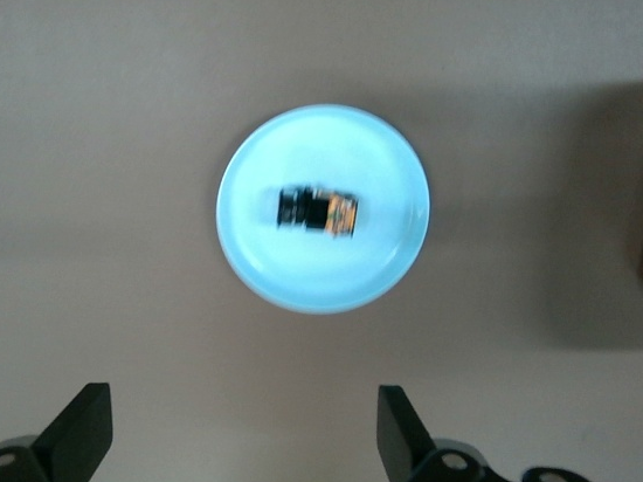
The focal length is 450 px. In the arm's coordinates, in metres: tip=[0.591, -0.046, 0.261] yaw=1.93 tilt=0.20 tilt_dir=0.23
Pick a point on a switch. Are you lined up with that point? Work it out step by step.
Switch: at (318, 211)
Where the gripper would land: (267, 224)
Offset right in the image ≈ 0.044 m
Offset up in the image ≈ 0.019 m
Image right, in the arm's axes = (cos(yaw), sin(yaw)) = (cos(1.93), sin(1.93)) = (-0.352, 0.936)
Image up, in the arm's axes = (-sin(yaw), cos(yaw)) = (-0.936, -0.352)
Move = offset right × image right + offset up × image up = 0.044 × (-0.352, 0.936) + 0.019 × (-0.936, -0.352) = (-0.033, 0.034) m
Target = tip + move = (0.591, -0.046) + (-0.033, 0.034) = (0.558, -0.012) m
Length of the move = √((-0.033)² + 0.034²) = 0.047 m
Lined up (within 0.02 m)? 0.047 ≥ 0.02, so no
